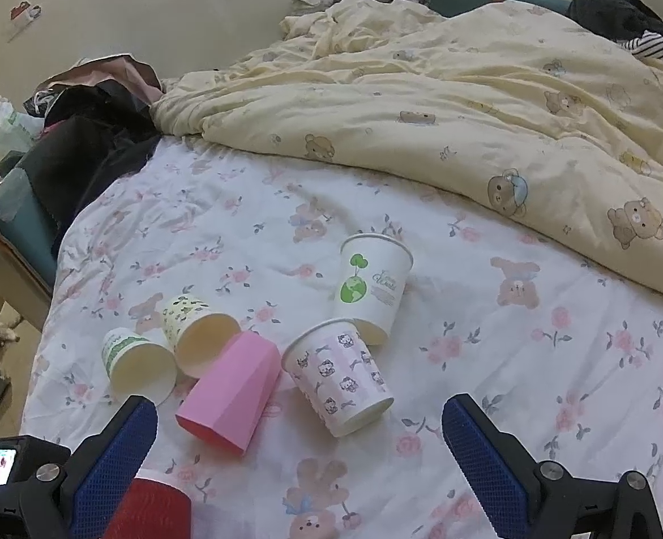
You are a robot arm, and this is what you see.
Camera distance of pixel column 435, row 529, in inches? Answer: about 7.1 in
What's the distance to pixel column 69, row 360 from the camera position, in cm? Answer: about 34.4 cm
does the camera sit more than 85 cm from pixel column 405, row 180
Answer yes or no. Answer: no
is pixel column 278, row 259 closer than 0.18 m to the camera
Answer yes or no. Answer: no
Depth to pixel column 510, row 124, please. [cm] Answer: about 42.9 cm
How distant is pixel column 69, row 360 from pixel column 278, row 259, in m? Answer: about 0.307 m
